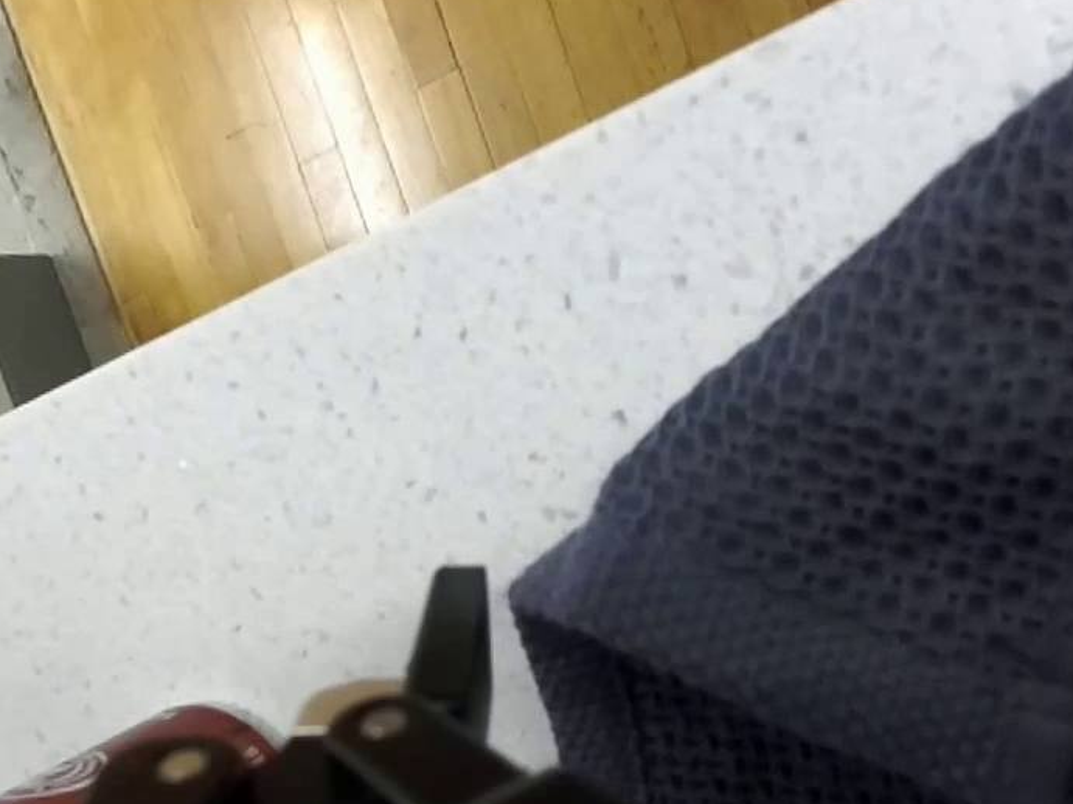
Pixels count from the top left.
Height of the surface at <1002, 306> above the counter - 0.8 in
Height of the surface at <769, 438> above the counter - 0.8 in
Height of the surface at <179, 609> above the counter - 0.0 in
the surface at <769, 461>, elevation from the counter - 0.8 in
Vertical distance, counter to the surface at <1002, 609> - 0.7 in
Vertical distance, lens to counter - 6.9 in
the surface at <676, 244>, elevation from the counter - 0.0 in
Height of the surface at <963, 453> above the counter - 0.8 in
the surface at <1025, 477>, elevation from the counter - 0.8 in
